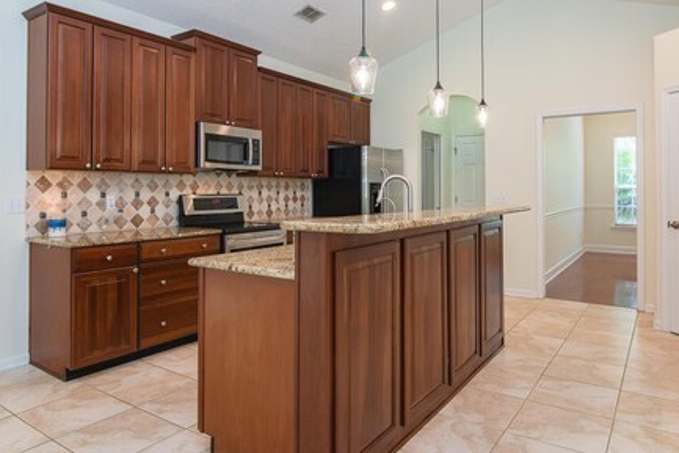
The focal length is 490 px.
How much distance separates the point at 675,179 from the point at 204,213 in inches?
159

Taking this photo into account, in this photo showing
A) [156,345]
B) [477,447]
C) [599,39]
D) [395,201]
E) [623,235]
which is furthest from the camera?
[623,235]

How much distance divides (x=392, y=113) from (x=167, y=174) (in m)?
3.15

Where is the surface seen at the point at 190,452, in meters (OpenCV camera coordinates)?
(-0.69, 1.03, 2.35)

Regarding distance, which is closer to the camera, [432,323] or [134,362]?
[432,323]

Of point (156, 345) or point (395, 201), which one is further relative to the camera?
point (395, 201)

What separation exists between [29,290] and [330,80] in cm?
407

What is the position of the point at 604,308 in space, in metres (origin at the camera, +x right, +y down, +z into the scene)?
(2.70, 0.82, 5.08)

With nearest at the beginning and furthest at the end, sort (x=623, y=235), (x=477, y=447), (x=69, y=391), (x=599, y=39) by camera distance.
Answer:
(x=477, y=447) → (x=69, y=391) → (x=599, y=39) → (x=623, y=235)

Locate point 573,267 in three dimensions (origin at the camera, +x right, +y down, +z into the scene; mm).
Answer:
(3694, 622, 7824)

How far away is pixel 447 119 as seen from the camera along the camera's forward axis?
8234mm

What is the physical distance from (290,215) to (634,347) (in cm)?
356

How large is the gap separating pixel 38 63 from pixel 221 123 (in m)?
1.46

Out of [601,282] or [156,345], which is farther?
[601,282]

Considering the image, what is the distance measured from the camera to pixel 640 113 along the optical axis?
4.80 metres

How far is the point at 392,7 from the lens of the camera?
4.86 metres

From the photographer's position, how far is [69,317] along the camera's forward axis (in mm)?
3113

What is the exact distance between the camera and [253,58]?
454 centimetres

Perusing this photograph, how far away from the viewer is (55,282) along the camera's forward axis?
10.5 feet

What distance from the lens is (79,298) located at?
312 centimetres

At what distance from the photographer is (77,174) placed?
366 centimetres

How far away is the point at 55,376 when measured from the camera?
324cm

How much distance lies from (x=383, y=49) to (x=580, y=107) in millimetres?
2328
